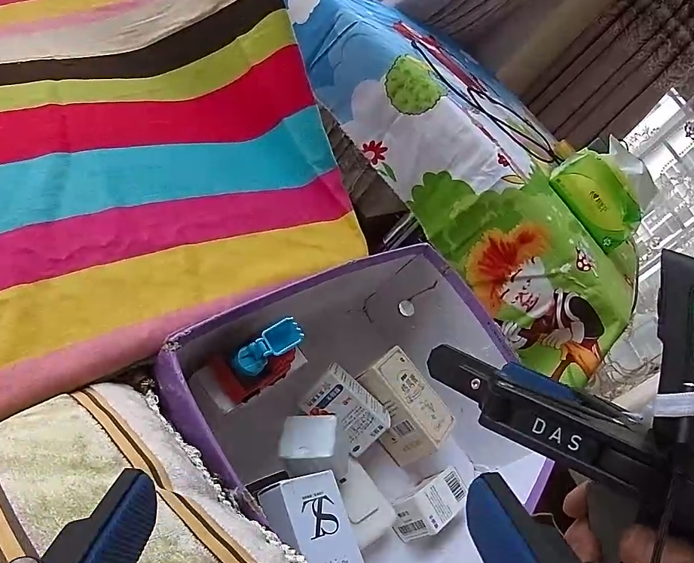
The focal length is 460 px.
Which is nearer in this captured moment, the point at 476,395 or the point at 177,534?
the point at 177,534

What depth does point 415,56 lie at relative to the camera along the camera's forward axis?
59.0 cm

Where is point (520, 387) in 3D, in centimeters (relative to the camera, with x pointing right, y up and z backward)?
(7.0, -4.0, -17.4)

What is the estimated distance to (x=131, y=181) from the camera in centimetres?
29.8

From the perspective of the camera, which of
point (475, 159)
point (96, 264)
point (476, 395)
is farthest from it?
point (475, 159)

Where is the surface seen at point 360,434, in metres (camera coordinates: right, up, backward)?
(0.012, -0.123, -0.360)

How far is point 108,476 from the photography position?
0.460 feet

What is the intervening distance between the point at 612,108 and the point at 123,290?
55.73 inches

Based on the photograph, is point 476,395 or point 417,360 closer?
point 476,395

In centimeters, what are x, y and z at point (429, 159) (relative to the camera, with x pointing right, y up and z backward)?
(10.1, 15.0, -54.6)

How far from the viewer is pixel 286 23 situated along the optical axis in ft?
1.305

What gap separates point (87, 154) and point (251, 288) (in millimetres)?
159

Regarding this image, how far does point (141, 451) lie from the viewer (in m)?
0.165

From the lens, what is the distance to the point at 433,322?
1.551 feet

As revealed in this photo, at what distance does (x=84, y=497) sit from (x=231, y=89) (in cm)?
38.5

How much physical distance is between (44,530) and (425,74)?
58.8 centimetres

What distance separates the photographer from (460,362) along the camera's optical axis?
0.729 ft

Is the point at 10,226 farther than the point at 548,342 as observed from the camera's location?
No

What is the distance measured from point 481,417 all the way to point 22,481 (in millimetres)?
176

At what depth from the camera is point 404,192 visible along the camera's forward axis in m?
0.577

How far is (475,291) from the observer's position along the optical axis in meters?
0.545

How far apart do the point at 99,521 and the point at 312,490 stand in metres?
0.203

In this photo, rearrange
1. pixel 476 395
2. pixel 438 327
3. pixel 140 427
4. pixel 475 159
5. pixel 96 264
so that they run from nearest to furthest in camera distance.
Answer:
pixel 140 427
pixel 476 395
pixel 96 264
pixel 438 327
pixel 475 159
